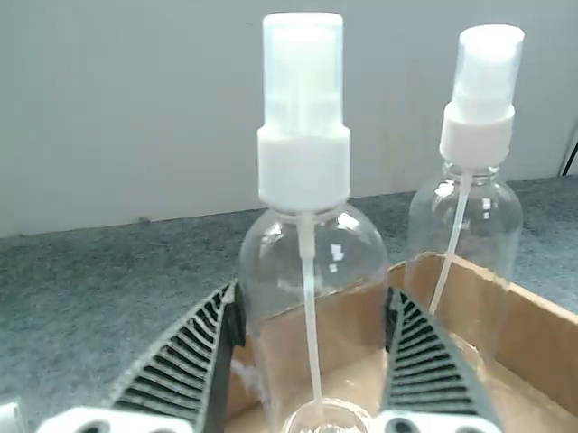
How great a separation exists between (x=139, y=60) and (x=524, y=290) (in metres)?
0.298

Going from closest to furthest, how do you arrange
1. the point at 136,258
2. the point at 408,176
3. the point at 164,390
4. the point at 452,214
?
the point at 164,390
the point at 452,214
the point at 136,258
the point at 408,176

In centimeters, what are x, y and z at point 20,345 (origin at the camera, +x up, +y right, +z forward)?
(-7.1, -15.3, 22.3)

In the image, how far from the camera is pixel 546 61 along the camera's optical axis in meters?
0.369

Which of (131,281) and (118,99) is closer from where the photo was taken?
(131,281)

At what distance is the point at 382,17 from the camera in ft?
1.073

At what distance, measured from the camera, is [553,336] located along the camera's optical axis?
0.173 m

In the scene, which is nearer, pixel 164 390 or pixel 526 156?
pixel 164 390

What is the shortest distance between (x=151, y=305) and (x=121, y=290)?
1.18 inches

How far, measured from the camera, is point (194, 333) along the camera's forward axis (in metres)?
0.100

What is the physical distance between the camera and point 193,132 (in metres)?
0.340

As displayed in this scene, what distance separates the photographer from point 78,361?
21.1cm

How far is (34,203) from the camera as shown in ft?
1.119

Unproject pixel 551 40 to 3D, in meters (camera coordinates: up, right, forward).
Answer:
(0.157, 0.223, 0.360)

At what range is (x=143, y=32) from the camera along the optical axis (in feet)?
0.992

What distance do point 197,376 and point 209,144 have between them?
0.923ft

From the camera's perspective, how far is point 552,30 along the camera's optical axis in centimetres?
35.5

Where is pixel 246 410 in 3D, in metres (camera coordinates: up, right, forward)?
(-0.084, -0.023, 0.176)

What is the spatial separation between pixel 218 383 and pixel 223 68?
28.1 cm

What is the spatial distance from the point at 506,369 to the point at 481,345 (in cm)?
2.2

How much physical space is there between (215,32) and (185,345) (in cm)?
27.7

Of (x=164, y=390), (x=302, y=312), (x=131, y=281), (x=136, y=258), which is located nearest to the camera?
(x=164, y=390)

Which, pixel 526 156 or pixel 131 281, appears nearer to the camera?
pixel 131 281
